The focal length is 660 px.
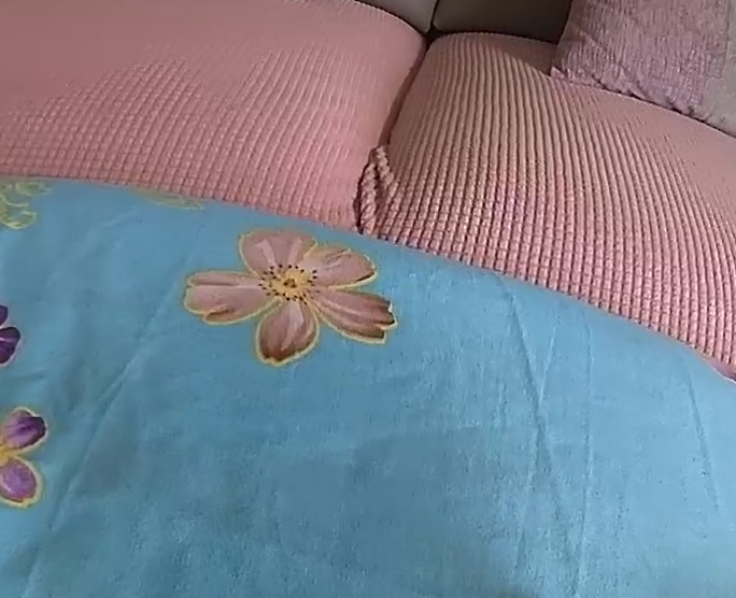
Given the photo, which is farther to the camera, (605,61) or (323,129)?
(605,61)

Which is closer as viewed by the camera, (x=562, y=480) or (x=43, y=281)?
(x=562, y=480)

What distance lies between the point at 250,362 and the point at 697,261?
31.3 centimetres

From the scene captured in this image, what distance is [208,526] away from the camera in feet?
0.644

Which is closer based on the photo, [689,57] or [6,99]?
[6,99]

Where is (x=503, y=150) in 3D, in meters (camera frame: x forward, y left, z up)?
(0.465, -0.096, 0.111)

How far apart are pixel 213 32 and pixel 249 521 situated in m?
0.470

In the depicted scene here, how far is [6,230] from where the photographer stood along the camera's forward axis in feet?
0.929

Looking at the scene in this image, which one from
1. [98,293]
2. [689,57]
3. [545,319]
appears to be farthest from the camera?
[689,57]

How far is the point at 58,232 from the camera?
0.288 meters

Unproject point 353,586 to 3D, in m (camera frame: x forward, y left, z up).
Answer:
(0.191, 0.004, -0.089)

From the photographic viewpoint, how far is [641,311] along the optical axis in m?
0.377

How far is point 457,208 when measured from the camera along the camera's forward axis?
411 mm

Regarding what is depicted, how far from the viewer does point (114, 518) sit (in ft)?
0.627

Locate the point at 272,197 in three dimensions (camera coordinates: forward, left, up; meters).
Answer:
(0.396, 0.056, 0.063)

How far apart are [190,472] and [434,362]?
111 mm

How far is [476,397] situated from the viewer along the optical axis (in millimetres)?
262

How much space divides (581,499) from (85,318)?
0.209m

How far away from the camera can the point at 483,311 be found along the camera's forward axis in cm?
30.2

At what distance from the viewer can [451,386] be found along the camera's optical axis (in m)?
0.264

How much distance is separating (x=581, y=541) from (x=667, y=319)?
0.661 ft

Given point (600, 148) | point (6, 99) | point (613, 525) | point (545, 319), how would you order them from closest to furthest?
point (613, 525), point (545, 319), point (6, 99), point (600, 148)

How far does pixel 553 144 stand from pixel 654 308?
0.555 ft
